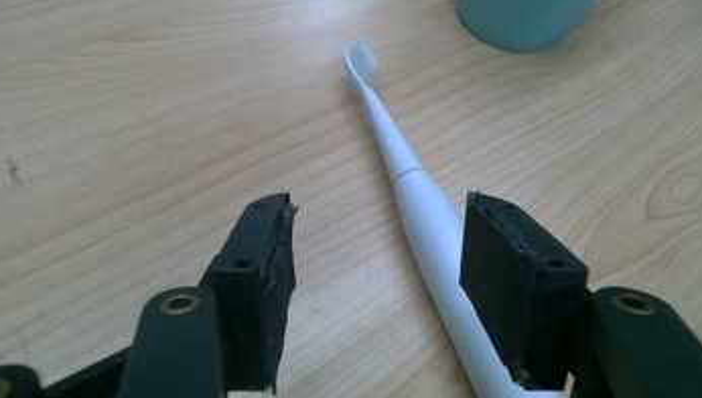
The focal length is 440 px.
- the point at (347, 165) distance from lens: 208 mm.
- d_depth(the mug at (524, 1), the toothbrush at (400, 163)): 43 mm.
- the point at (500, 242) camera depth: 84 mm.
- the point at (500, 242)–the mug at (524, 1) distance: 201 mm.
